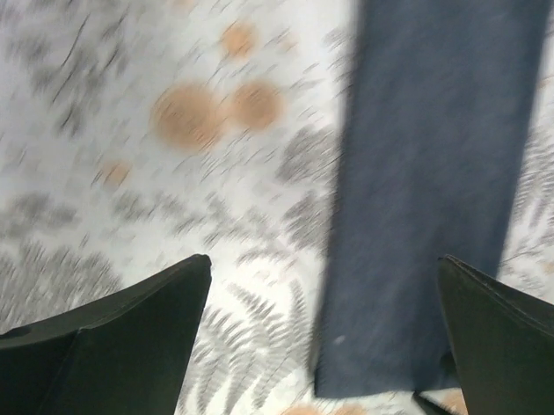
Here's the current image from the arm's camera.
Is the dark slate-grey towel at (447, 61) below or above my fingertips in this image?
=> above
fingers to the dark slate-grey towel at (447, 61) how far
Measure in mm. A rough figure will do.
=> 203 mm
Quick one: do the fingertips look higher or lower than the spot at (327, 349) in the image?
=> higher
